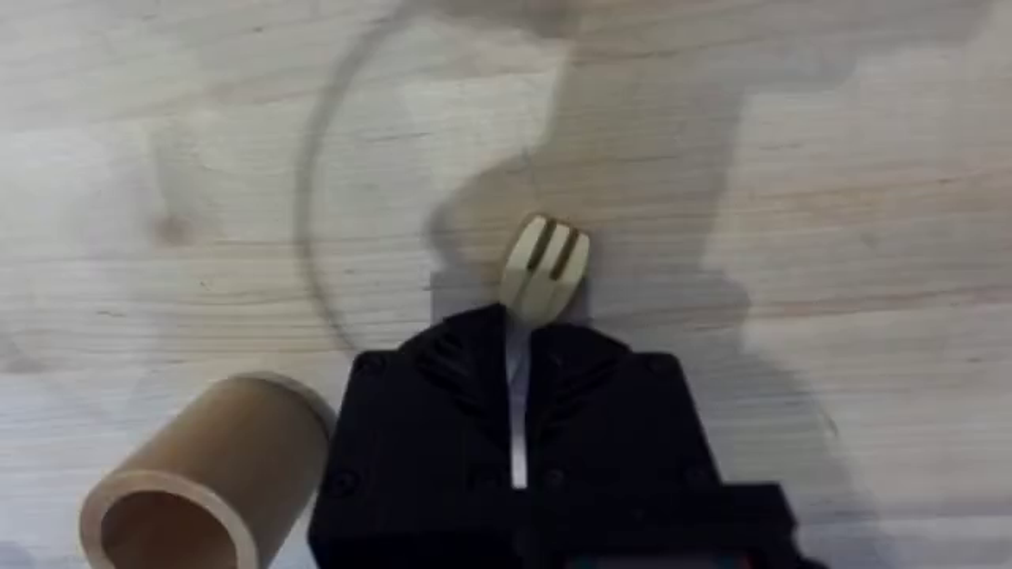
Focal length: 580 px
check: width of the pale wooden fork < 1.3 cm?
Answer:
No
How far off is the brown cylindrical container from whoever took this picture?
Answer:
I'd say 17.5 cm.
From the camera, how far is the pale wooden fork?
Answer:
20.5 cm from the camera.
